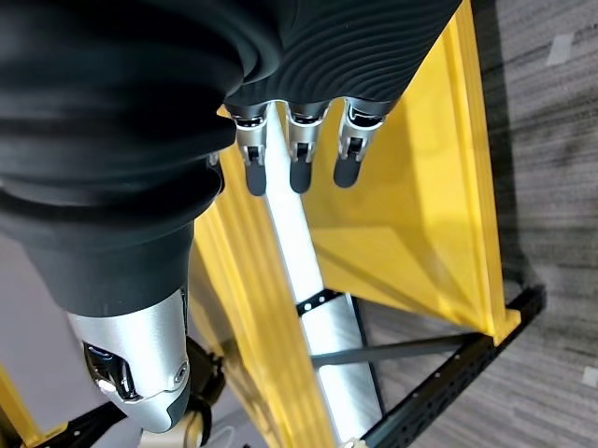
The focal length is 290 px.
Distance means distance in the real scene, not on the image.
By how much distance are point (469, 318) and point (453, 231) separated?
122 millimetres

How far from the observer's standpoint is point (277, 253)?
216 mm

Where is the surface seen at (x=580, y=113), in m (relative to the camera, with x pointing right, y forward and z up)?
(0.348, 0.341, 0.147)

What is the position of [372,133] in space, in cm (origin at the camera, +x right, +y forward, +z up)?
(4.1, 13.9, 4.9)

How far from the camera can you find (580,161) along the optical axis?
355 mm

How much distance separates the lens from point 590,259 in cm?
37.6

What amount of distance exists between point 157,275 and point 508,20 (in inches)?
20.34

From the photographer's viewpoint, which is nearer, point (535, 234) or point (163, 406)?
point (163, 406)

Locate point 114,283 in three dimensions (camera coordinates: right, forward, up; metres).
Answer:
(-0.036, 0.062, -0.009)

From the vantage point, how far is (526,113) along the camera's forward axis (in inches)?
15.11

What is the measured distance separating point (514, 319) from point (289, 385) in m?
0.350

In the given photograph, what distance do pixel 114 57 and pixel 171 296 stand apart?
0.052 metres

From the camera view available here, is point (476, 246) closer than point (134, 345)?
No

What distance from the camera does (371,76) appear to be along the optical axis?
0.274 ft

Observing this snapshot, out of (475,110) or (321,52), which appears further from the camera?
(475,110)

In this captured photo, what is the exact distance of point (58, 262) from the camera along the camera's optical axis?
0.057m

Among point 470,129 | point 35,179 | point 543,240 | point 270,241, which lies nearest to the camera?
point 35,179

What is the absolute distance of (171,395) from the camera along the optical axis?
8.8cm

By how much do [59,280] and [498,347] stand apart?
480mm

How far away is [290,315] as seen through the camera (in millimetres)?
224

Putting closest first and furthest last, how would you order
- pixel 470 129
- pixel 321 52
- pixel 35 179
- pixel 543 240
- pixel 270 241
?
pixel 35 179 < pixel 321 52 < pixel 270 241 < pixel 470 129 < pixel 543 240

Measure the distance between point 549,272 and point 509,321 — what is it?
103 mm

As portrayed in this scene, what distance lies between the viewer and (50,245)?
0.052 m
